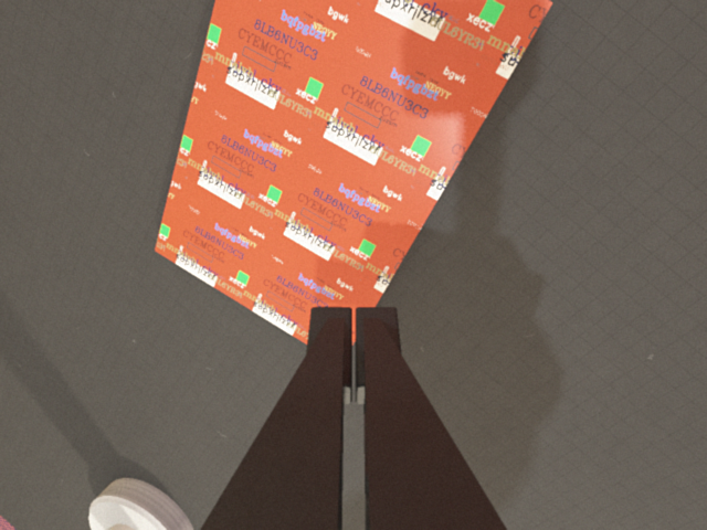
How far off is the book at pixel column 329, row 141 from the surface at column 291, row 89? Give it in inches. 1.1
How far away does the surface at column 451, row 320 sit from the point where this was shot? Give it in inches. 7.8
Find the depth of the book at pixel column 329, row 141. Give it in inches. 7.0
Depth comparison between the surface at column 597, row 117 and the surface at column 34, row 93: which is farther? surface at column 34, row 93
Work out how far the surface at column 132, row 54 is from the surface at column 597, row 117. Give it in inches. 8.2
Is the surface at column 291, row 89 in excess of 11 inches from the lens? no
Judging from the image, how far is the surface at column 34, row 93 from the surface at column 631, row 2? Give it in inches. 11.2
